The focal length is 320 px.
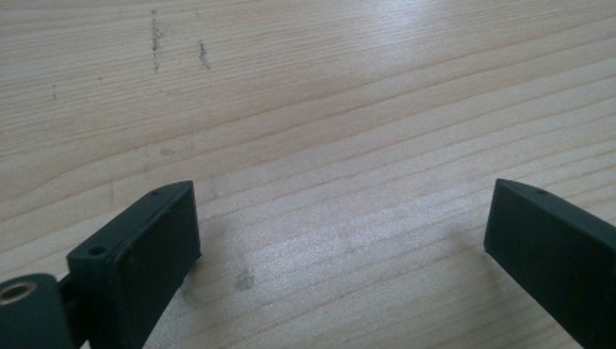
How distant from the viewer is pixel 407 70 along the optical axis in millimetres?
137

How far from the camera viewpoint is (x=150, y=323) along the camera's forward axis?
68 millimetres

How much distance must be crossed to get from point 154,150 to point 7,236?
0.054 meters

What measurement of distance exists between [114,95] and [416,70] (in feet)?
0.425

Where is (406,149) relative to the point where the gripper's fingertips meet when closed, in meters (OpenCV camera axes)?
(0.027, -0.017, 0.006)

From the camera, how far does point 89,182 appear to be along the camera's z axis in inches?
4.50

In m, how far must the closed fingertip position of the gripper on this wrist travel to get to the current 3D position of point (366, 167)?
0.016

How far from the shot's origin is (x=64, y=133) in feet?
0.406

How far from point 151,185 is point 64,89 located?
65mm

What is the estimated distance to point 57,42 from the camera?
0.146 meters

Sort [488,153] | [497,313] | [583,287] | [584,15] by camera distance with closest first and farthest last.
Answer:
[583,287] < [497,313] < [488,153] < [584,15]

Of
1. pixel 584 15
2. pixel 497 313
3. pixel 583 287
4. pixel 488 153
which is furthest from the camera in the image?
pixel 584 15

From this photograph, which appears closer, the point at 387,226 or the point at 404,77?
the point at 387,226

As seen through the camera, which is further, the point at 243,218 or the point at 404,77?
the point at 404,77

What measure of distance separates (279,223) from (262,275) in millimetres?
18

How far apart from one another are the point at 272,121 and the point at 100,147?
0.067 meters

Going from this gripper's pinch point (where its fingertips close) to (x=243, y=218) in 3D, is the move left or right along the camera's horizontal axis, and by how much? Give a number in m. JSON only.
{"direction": "left", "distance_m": 0.032}

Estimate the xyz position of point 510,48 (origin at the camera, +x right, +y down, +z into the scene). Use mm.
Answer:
(92, -57, 142)

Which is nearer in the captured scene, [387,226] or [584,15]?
[387,226]

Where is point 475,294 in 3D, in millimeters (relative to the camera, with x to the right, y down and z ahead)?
(52, 37, 97)

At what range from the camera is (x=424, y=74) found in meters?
0.136

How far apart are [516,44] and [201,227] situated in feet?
0.516

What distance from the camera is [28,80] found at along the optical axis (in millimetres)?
136

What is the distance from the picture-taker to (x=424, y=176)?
0.114 meters

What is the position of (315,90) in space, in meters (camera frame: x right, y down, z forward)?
(0.003, -0.035, 0.132)

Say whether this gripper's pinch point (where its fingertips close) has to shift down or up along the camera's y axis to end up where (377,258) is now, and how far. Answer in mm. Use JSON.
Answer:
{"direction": "down", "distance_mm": 19}

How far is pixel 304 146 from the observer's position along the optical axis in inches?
4.73
